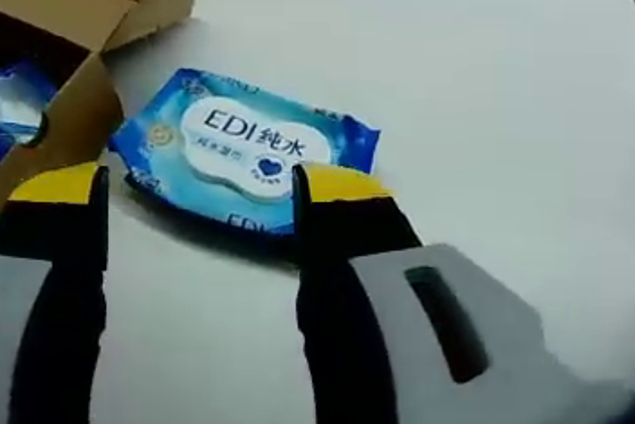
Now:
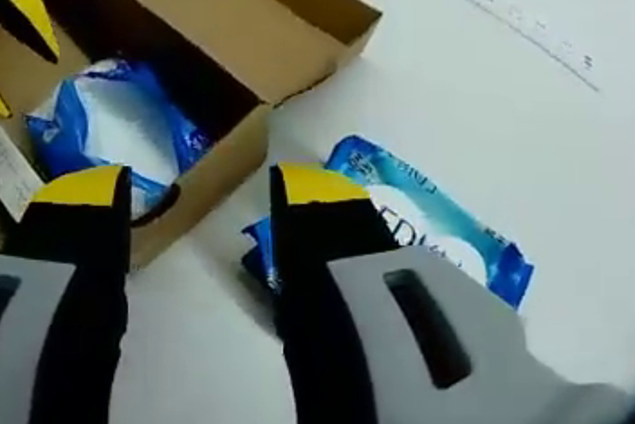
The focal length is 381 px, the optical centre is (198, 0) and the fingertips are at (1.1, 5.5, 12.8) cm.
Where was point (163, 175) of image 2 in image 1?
[37, 121]
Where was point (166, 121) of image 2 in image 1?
[42, 93]
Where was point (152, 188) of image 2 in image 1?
[32, 131]
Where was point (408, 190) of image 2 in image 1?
[235, 96]
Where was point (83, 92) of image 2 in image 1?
out of view
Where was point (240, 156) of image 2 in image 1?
[89, 93]
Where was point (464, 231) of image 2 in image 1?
[295, 115]
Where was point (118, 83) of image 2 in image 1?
[8, 78]
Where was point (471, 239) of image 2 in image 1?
[304, 120]
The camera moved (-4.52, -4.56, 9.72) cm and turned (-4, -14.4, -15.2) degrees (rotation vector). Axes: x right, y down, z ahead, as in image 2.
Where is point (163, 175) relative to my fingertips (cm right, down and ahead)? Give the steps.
In image 1: (37, 121)
Lens distortion: large, but it mostly cancels out here
Without the rotation = (37, 121) rotated by (4, 14.4, 15.2) degrees = (122, 55)
Parallax in y = 55 - 175 = -120 px
Pixels from centre = 55 - 0 = 55 px
Depth = (focal length · move down - pixels from centre · move ahead) / parallax = (381 · (-4.56) - 55 · 9.72) / (-120) = (-1737.36 - 534.6) / (-120) = -2271.96 / (-120) = 18.9 cm
Right of the camera ≈ -1.9 cm
Down from the camera ≈ 9.4 cm
Offset = (right, down, depth) - fingertips = (-1.9, 9.4, 18.9) - (1.1, 5.5, 12.8) = (-3.0, 3.9, 6.1) cm
Between the fingers? no
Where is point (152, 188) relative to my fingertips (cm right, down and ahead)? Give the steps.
In image 1: (32, 131)
Lens distortion: large, but it mostly cancels out here
Without the rotation = (32, 131) rotated by (4, 14.4, 15.2) degrees = (116, 62)
Parallax in y = 62 - 188 = -126 px
Pixels from centre = 62 - 0 = 62 px
Depth = (focal length · move down - pixels from centre · move ahead) / parallax = (381 · (-4.56) - 62 · 9.72) / (-126) = (-1737.36 - 602.64) / (-126) = -2340 / (-126) = 18.6 cm
Right of the camera ≈ -2.5 cm
Down from the camera ≈ 10.1 cm
Offset = (right, down, depth) - fingertips = (-2.5, 10.1, 18.6) - (1.1, 5.5, 12.8) = (-3.6, 4.6, 5.8) cm
Between the fingers? no
